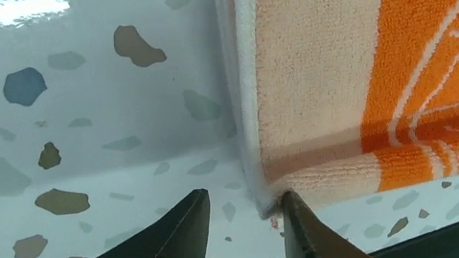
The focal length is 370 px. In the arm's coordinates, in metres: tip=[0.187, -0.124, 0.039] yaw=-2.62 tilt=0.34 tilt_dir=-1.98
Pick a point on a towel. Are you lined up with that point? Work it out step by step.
Towel: pixel (394, 30)
Going straight down, the gripper lands at: (227, 147)
Gap right in the picture: about 0.059 m
Gap up in the picture: about 0.060 m
Picture right, in the arm's axes = (cos(yaw), sin(yaw)) = (cos(-2.62), sin(-2.62)) = (-0.867, -0.498)
Picture up, in the arm's axes = (-sin(yaw), cos(yaw)) = (0.498, -0.867)
Move = gap right * picture right + gap up * picture up = 0.059 * (-0.867, -0.498) + 0.060 * (0.498, -0.867) = (-0.021, -0.081) m
Goal = tip + move = (0.187, -0.124) + (-0.021, -0.081) = (0.166, -0.205) m
Length of the move = sqrt((-0.021)^2 + (-0.081)^2) = 0.084 m
Lined up (within 0.02 m)? 0.084 >= 0.02, so no
